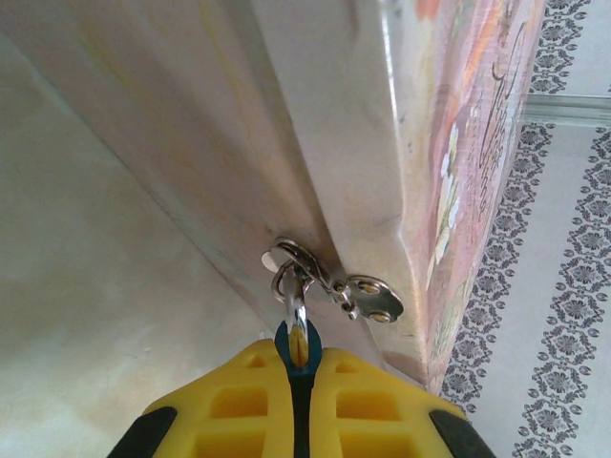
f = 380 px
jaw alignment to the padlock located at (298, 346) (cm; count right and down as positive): -0.1, -1.4
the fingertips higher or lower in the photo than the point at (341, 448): higher
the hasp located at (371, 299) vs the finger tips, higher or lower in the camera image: higher
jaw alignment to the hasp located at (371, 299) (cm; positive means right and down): +1.6, -2.0
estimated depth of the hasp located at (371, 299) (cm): 8.7
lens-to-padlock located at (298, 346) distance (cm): 8.2
